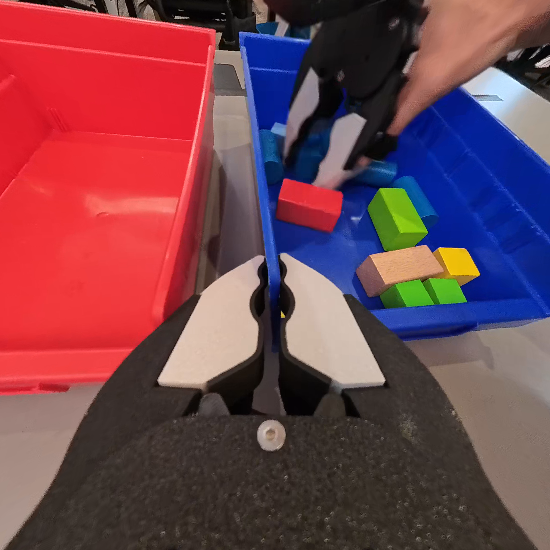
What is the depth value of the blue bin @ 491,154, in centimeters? 20.1 centimeters.
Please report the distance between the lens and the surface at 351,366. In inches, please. 2.6 inches.
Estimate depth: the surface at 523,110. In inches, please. 18.8 inches.
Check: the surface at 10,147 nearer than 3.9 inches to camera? Nope.
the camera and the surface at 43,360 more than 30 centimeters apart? Nope.
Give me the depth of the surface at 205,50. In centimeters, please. 22.2 centimeters.
